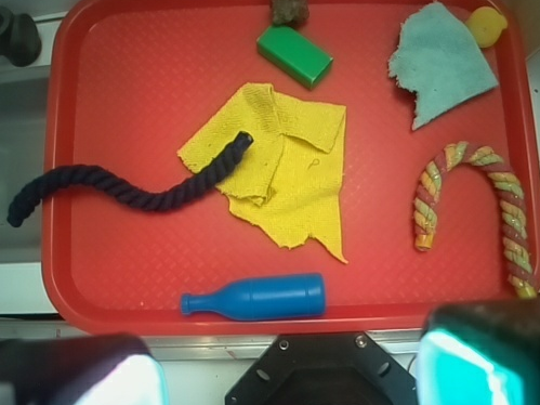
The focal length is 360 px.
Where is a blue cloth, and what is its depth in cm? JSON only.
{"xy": [440, 64], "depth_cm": 33.1}
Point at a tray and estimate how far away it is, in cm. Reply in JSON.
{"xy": [129, 54], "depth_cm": 34.3}
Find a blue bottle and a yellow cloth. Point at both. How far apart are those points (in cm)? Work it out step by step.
Blue bottle: pixel (259, 297), depth ≈ 29.5 cm
Yellow cloth: pixel (280, 166), depth ≈ 33.0 cm
Gap across the image ≈ 11.6 cm
Depth gap = 33.0 − 29.5 = 3.5 cm
Straight-line distance = √(gap across the image² + depth gap²) = √(11.6² + 3.5²) = 12.1 cm
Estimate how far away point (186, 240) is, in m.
0.326
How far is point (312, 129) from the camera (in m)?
0.330
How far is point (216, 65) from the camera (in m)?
0.343
